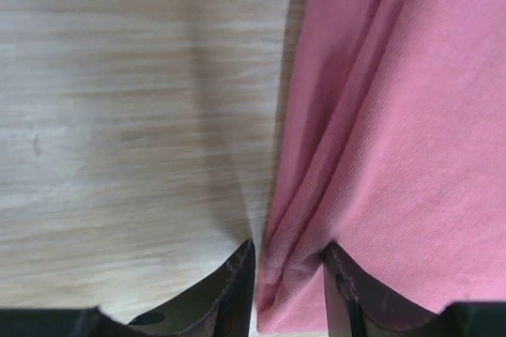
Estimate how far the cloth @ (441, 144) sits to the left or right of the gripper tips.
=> 0.059m right
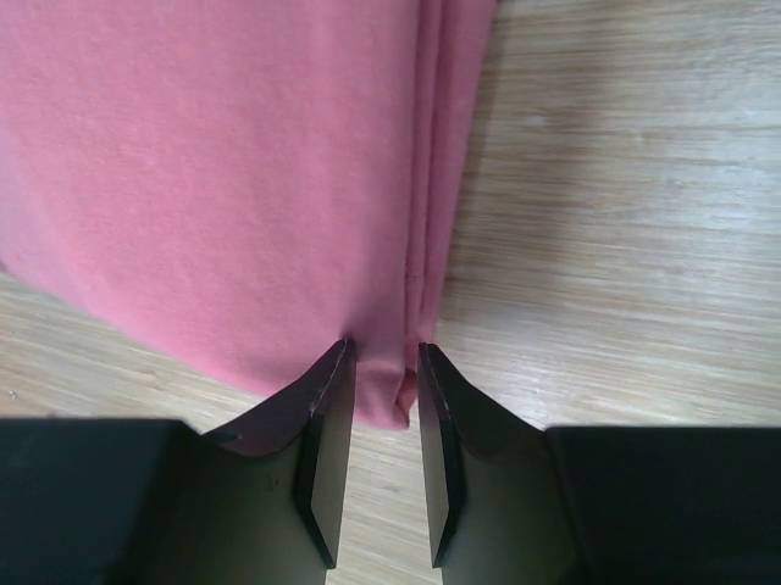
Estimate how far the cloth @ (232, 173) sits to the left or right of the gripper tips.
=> 0.043m left
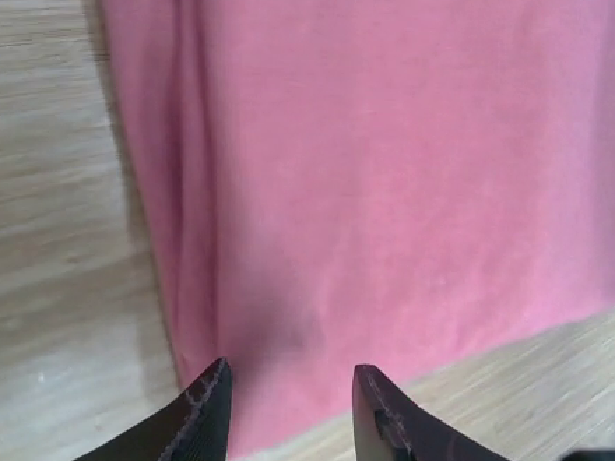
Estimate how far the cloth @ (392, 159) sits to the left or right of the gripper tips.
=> 0.029m right
